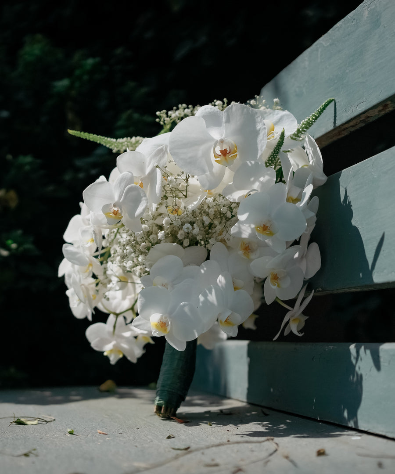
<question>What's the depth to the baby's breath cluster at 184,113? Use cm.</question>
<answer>Looks like 80.4 centimeters.</answer>
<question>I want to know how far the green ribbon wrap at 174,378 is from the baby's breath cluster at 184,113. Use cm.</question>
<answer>About 30.2 centimeters, straight-line.</answer>
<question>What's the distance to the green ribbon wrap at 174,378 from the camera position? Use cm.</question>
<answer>About 78.4 centimeters.</answer>
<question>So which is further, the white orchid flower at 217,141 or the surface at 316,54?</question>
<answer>The surface at 316,54 is farther.</answer>
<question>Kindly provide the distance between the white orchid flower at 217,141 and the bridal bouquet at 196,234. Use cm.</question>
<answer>About 9.6 centimeters, straight-line.</answer>
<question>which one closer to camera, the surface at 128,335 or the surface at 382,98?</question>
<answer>The surface at 382,98.</answer>
